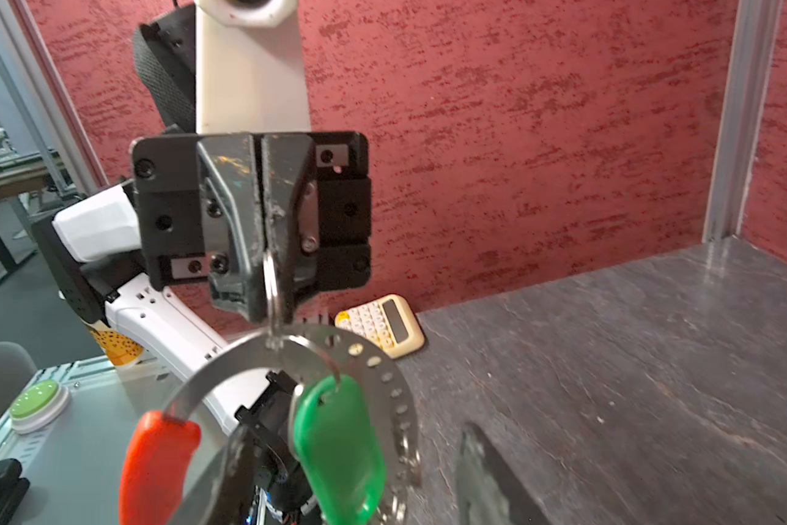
How far must the end effector travel sideways and vertically to aim directly at the green key located at x=340, y=463 in centimetres?
About 0.1 cm left and 0.7 cm down.

Could you estimate how far the green key located at x=340, y=463 is from the camera in centimetres?
That's 9.9 cm.

